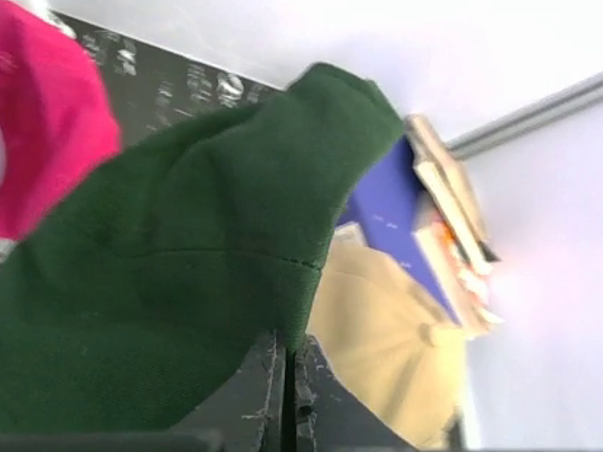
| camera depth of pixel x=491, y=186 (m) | 0.944 |
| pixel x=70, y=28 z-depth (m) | 0.577 |
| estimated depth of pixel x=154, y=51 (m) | 0.640 |
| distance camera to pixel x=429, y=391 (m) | 0.394 |
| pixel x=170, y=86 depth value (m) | 0.642 |
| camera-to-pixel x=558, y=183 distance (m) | 0.863 |
